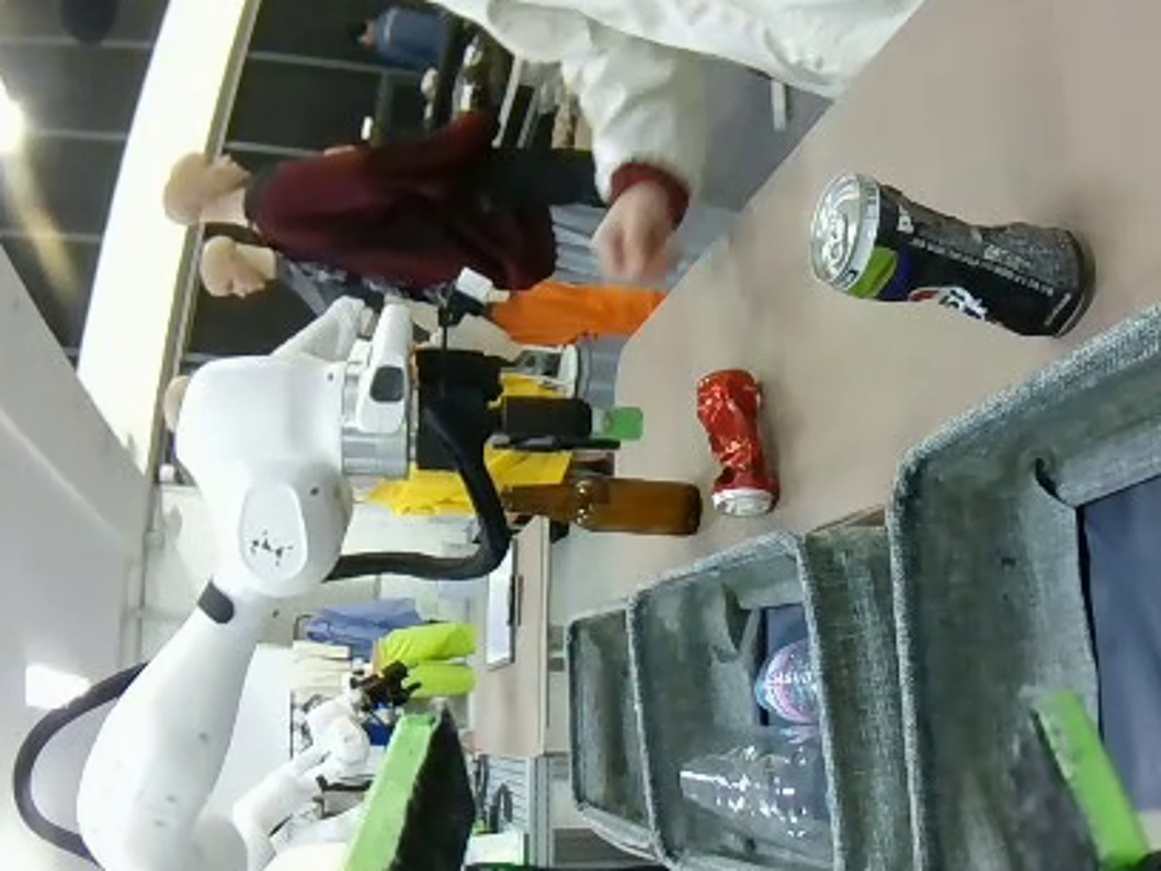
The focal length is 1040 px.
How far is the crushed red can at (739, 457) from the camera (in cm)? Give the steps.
Real span ≈ 12.3 cm
Endpoints: (725, 370), (748, 513)
Span in the image = sqrt((748 - 725)^2 + (513 - 370)^2) = 145 px
Distance from the camera = focal length * real span / span in the image = 1040 * 12.3 / 145 = 88.2 cm
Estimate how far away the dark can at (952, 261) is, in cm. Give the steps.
Real span ≈ 14.1 cm
Endpoints: (811, 223), (1089, 298)
Span in the image = sqrt((1089 - 811)^2 + (298 - 223)^2) = 288 px
Distance from the camera = focal length * real span / span in the image = 1040 * 14.1 / 288 = 50.9 cm
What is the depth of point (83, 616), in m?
4.136
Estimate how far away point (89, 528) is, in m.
4.249
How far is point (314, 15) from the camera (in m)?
5.484
